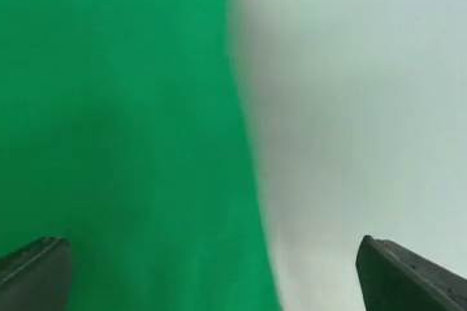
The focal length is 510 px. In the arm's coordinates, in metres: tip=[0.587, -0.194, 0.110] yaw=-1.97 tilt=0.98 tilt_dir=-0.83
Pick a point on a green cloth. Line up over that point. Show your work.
Green cloth: at (16, 82)
Going straight down, the gripper lands at: (141, 227)
Offset right in the image: about -0.043 m
Offset up in the image: about 0.049 m
Image right, in the arm's axes = (cos(yaw), sin(yaw)) = (cos(-1.97), sin(-1.97)) = (-0.389, -0.921)
Image up, in the arm's axes = (-sin(yaw), cos(yaw)) = (0.921, -0.389)
Move = offset right * image right + offset up * image up = -0.043 * (-0.389, -0.921) + 0.049 * (0.921, -0.389) = (0.062, 0.021) m
Goal = tip + move = (0.587, -0.194) + (0.062, 0.021) = (0.649, -0.173) m
Length of the move = sqrt(0.062^2 + 0.021^2) = 0.065 m
Lined up already (within 0.02 m)? 0.065 >= 0.02, so no
